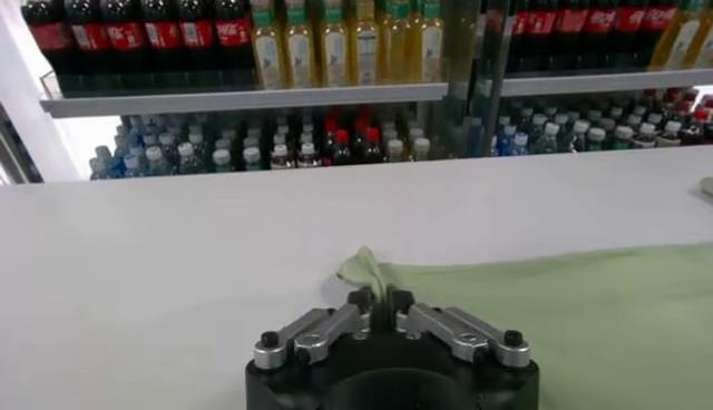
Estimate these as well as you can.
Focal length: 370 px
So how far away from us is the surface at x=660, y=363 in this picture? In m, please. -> Approx. 0.188 meters
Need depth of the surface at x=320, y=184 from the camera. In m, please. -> Approx. 0.334 meters
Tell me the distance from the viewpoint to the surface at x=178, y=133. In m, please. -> Approx. 0.951 meters
